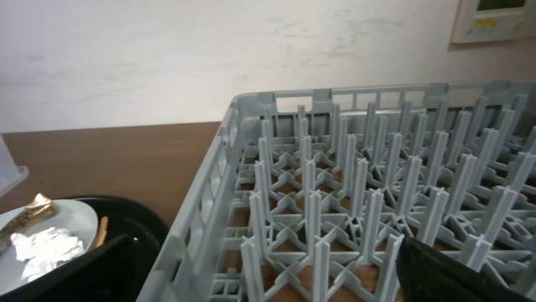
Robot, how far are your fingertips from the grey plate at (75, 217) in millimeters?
The Euclidean distance from the gripper fingertips to the grey plate at (75, 217) is 368 millimetres.

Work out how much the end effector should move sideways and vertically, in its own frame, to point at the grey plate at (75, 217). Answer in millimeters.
The sideways and vertical offset from the gripper's axis to the grey plate at (75, 217) is 253 millimetres to the left and 158 millimetres down.

